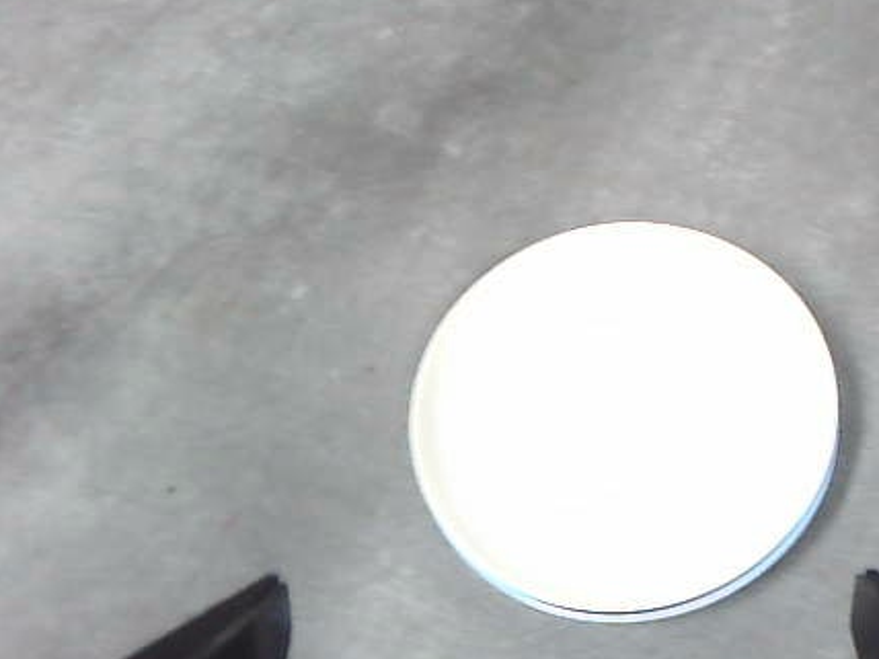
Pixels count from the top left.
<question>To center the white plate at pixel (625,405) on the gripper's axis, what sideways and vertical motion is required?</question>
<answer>It's 2.8 cm to the right and 11.0 cm down.</answer>
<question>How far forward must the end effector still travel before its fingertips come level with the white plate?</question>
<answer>Roughly 33.0 cm ahead of the tips.</answer>
